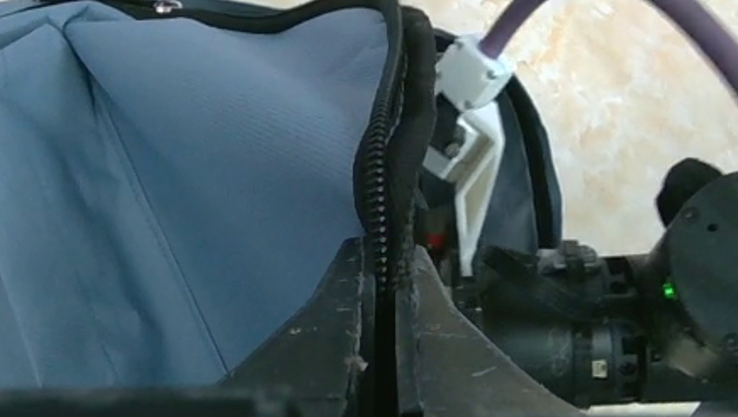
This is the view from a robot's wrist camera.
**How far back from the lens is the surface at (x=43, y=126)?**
Approx. 12.6 inches

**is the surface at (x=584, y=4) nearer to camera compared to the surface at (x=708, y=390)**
No

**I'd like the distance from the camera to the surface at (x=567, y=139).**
Approx. 20.6 inches

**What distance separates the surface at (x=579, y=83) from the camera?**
Approx. 21.5 inches

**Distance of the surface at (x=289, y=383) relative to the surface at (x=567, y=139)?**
Approx. 18.6 inches

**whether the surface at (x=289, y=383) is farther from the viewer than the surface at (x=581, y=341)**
No

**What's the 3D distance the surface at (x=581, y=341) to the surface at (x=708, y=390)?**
Approx. 1.7 inches

